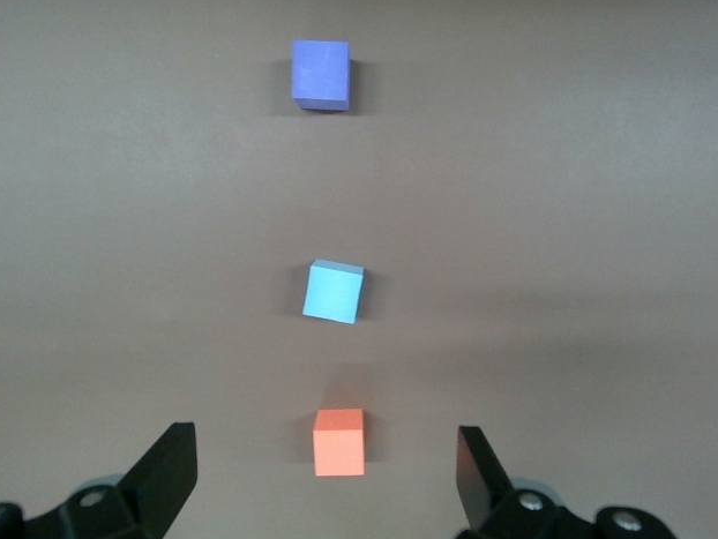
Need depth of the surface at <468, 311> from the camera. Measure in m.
Roughly 0.583 metres.
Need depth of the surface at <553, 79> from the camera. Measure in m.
Roughly 0.535 metres.
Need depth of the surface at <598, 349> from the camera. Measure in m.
Roughly 0.589 metres.
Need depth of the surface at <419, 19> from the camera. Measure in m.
Roughly 0.527 metres.
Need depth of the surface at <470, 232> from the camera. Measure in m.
Roughly 0.567 metres.
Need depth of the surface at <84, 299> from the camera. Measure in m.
Roughly 0.587 metres.
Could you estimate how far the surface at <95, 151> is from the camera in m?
Roughly 0.556 metres.
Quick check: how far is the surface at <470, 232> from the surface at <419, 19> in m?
Roughly 0.262 metres.
